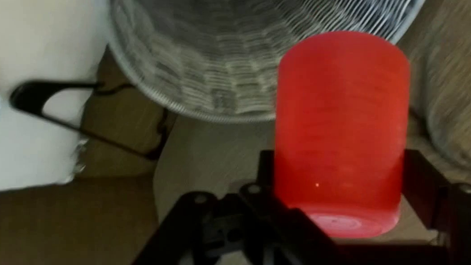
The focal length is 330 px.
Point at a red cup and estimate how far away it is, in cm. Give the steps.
Position in the image: (344, 70)
Edge pixels: (275, 129), (405, 139)
Size in pixels = √((405 − 275)² + (139 − 129)²) = 130 px
Physical size ≈ 5.8 cm
Depth = focal length × physical size / size in pixels = 330 × 5.8 / 130 = 14.7 cm
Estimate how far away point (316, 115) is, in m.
0.14
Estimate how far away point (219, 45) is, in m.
0.41
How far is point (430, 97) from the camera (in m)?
0.40
